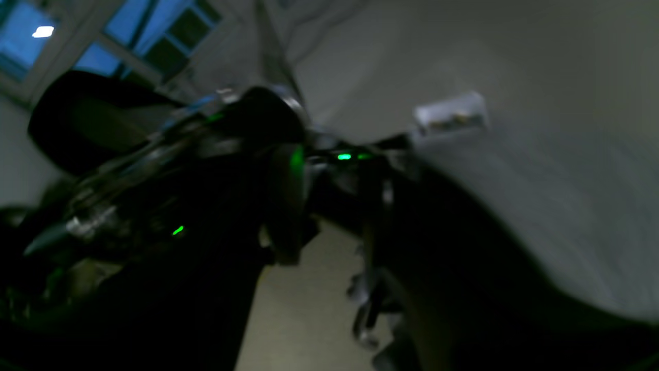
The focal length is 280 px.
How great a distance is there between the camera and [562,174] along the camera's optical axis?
200 millimetres

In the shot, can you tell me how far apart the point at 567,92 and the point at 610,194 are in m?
0.092

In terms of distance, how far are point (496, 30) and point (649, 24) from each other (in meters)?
0.114

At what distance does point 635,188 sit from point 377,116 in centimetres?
21.9

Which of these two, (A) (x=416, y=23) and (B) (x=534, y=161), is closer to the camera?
(B) (x=534, y=161)

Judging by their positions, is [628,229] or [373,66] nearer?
[628,229]

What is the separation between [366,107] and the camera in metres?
0.340

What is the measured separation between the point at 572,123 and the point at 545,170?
44mm

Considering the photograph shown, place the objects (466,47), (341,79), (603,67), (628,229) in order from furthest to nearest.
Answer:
1. (341,79)
2. (466,47)
3. (603,67)
4. (628,229)

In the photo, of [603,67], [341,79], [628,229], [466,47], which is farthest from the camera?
[341,79]

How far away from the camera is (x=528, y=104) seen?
236mm

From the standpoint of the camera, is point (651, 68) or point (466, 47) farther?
point (466, 47)

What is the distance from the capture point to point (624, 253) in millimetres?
163

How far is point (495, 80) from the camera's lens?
0.264 metres

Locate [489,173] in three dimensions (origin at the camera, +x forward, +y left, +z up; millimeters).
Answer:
(228, -130, 10)

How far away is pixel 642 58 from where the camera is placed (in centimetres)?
20.4

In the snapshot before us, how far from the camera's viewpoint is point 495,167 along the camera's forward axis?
228 millimetres

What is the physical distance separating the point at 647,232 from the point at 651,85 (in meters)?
0.111

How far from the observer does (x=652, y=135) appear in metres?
0.181

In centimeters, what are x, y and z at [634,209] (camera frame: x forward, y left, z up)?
(17.0, -18.6, -1.5)

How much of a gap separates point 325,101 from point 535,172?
10.37 inches

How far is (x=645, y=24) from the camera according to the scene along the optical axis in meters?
0.213

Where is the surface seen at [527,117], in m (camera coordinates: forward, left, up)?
(0.232, -0.163, 0.056)
